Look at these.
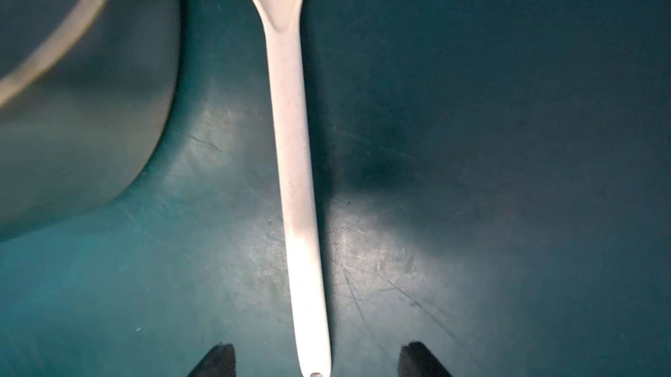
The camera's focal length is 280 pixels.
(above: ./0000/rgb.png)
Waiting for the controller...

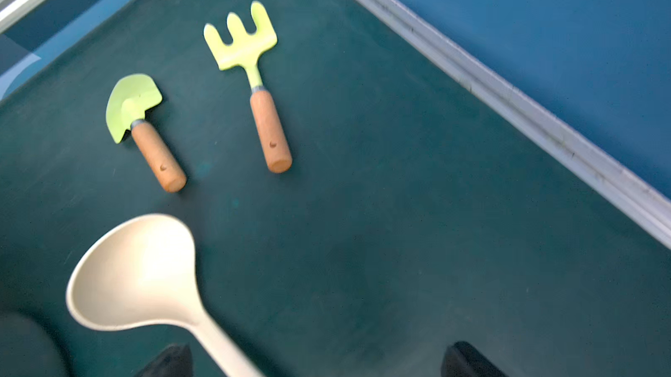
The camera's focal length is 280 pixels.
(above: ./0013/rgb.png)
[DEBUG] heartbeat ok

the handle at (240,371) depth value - 21.1 cm.
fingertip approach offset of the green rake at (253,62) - 28.6 cm.
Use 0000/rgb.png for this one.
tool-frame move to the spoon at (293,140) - Left 1.0 cm / up 5.1 cm / forward 8.1 cm.
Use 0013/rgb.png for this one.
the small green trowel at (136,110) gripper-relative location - Left 20.6 cm / up 3.5 cm / forward 27.3 cm.
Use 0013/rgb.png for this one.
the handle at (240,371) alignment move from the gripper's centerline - Left 5.4 cm / down 11.0 cm.
